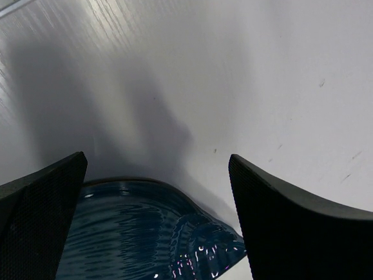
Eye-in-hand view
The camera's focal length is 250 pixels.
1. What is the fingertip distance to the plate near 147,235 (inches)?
3.1
